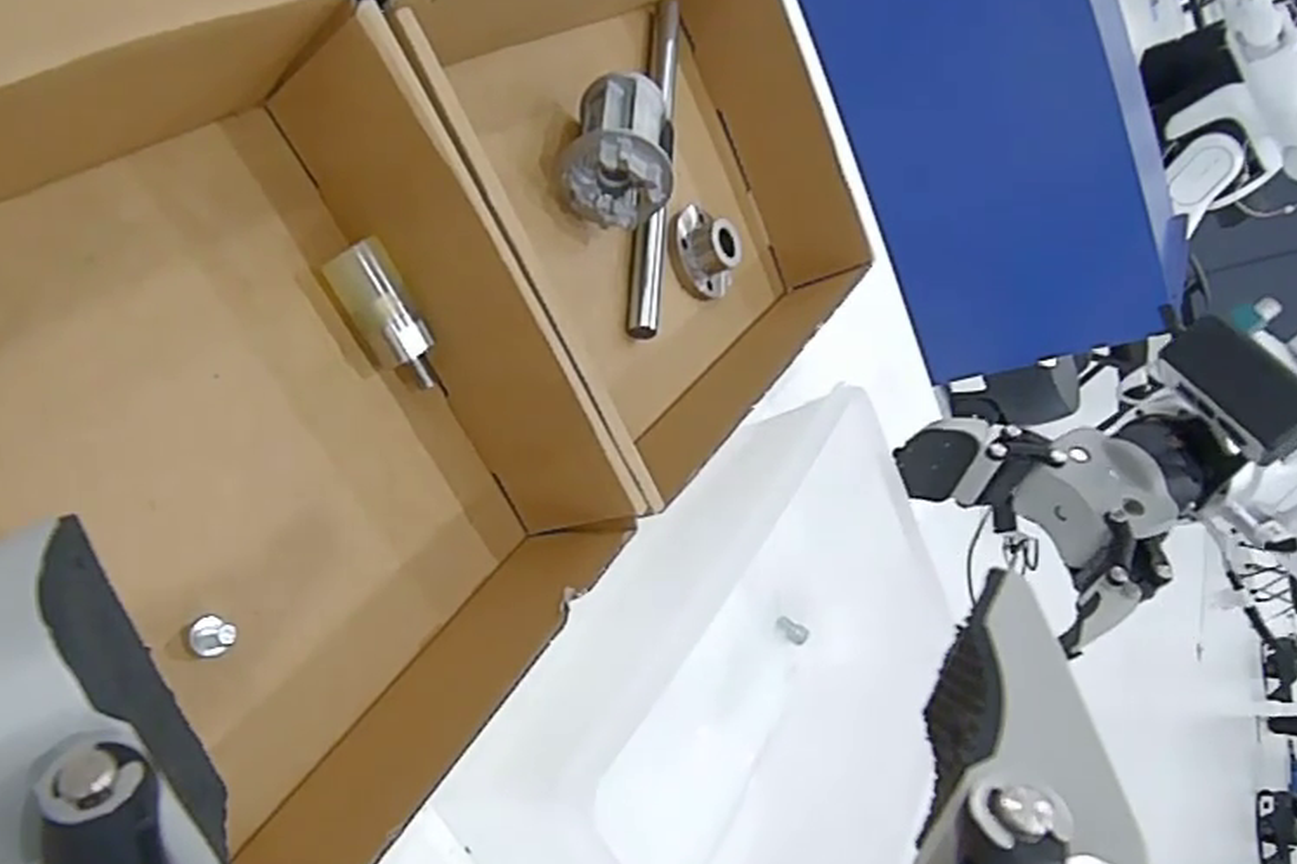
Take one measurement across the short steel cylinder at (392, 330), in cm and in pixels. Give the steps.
Physical size ~ 6.0 cm
Opposite edges: (344, 250), (427, 388)
Apparent size = sqrt((427 - 344)**2 + (388 - 250)**2) = 161 px
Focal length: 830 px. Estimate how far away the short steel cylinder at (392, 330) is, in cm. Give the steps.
Distance = focal length * physical size / apparent size = 830 * 6.0 / 161 = 30.9 cm
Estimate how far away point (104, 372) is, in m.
0.26
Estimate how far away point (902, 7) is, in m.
0.86
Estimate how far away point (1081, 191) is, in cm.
88.0
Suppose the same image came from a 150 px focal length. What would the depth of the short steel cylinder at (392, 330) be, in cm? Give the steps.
Distance = focal length * physical size / apparent size = 150 * 6.0 / 161 = 5.6 cm
